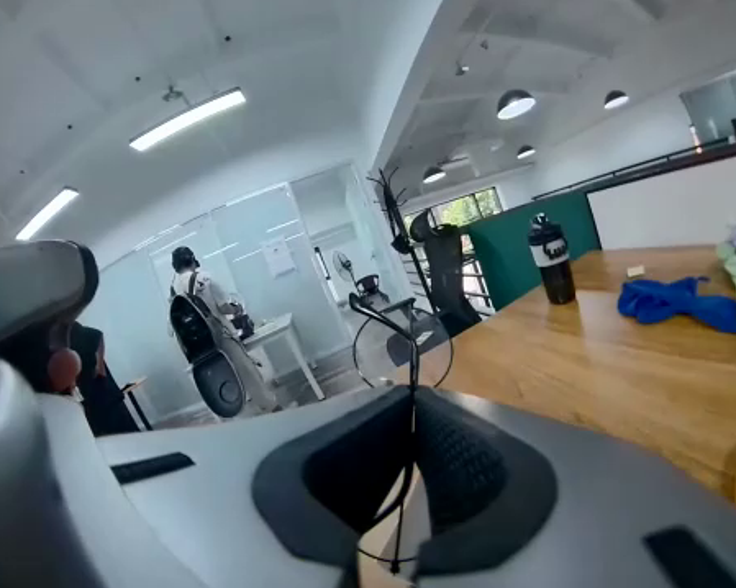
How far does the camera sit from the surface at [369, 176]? 3.00 metres
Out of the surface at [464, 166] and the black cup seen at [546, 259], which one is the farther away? the surface at [464, 166]
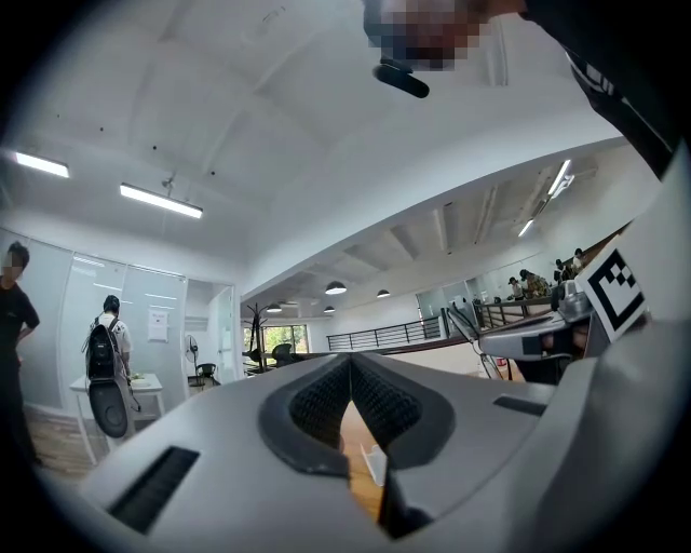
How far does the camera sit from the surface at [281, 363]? 1.43 metres
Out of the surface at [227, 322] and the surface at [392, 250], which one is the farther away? the surface at [392, 250]
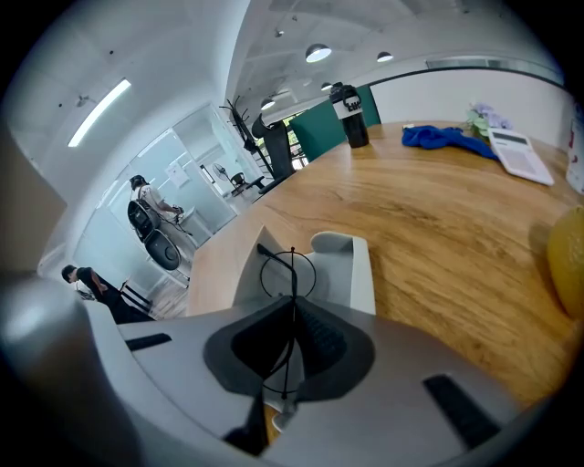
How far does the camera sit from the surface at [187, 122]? 1.81 metres
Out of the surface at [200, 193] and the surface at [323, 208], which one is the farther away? the surface at [200, 193]
